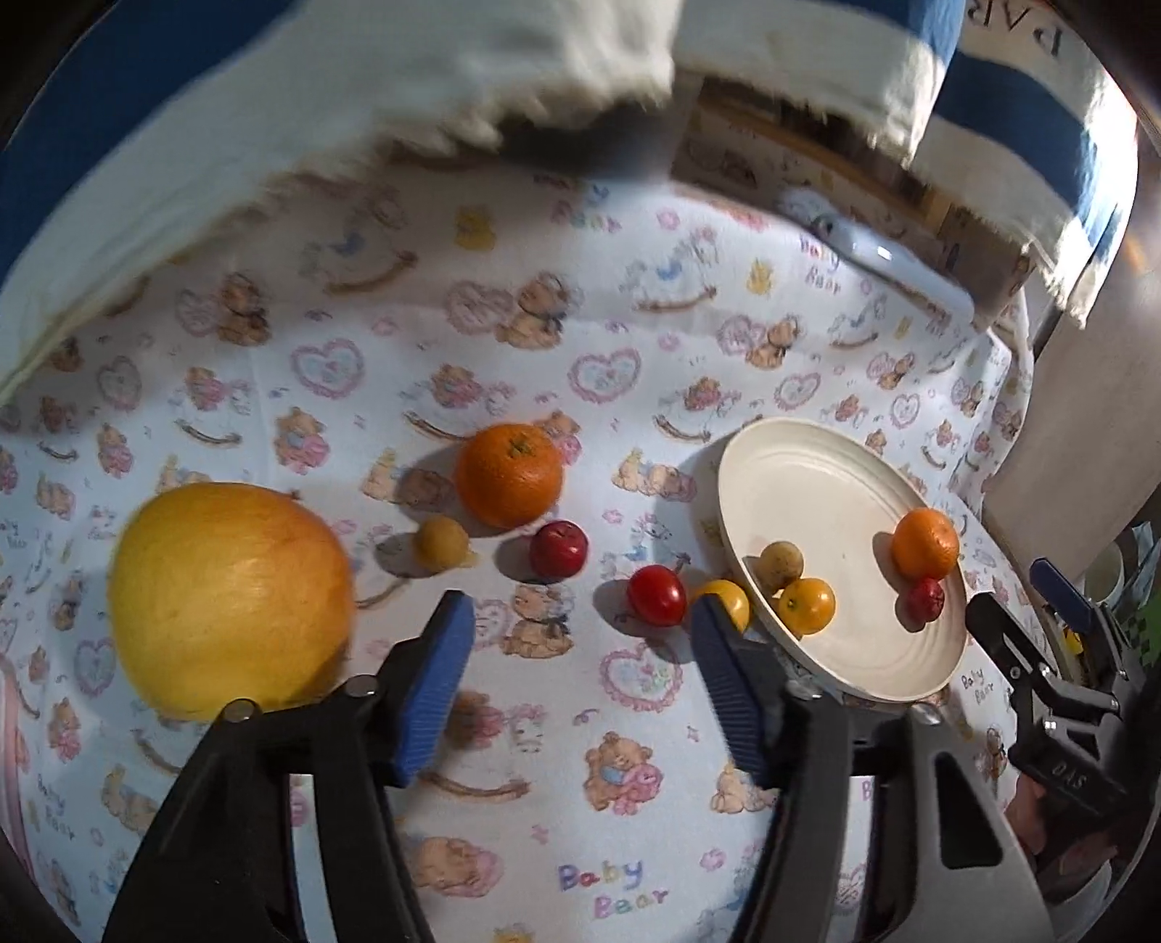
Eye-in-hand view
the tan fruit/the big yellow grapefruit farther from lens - the tan fruit
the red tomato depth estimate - 18.1 centimeters
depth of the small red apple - 18.7 centimeters
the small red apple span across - 2.7 centimeters
